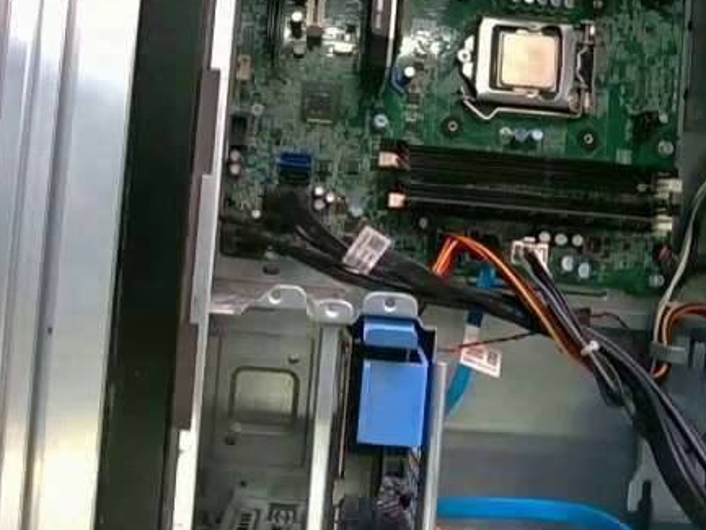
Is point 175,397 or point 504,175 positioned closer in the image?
point 175,397

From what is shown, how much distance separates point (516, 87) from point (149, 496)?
0.274 m

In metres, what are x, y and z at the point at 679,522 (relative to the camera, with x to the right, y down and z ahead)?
(0.166, 0.131, 0.331)

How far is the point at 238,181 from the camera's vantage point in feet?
1.118

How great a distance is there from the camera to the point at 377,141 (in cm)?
34.8

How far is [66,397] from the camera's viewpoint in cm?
35.4

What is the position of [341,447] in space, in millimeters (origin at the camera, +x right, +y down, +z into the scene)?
(-4, 59, 208)

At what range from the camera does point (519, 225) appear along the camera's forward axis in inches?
13.78

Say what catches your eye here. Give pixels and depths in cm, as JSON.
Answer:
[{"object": "cage", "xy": [260, 411], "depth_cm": 35.4}, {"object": "mobo", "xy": [463, 33], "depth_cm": 35.3}]

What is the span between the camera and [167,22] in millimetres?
186

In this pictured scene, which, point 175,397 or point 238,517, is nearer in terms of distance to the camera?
point 175,397

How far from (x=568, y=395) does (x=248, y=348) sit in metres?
0.183

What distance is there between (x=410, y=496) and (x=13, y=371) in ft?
0.825

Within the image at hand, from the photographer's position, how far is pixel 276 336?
35.6 centimetres

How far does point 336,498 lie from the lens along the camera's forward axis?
208 millimetres

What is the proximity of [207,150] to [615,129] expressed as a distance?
252 mm

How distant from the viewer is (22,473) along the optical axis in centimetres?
35.0

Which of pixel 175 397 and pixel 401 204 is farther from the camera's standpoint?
pixel 401 204
